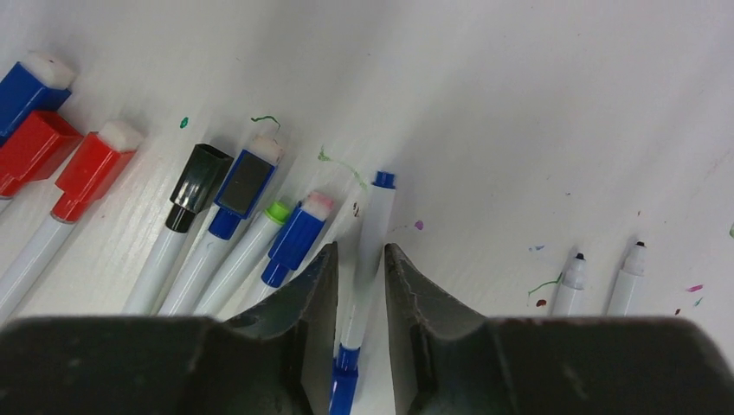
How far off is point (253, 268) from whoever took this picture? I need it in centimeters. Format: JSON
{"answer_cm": 15}
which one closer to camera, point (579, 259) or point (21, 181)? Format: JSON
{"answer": "point (21, 181)"}
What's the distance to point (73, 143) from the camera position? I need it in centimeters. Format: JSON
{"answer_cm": 14}
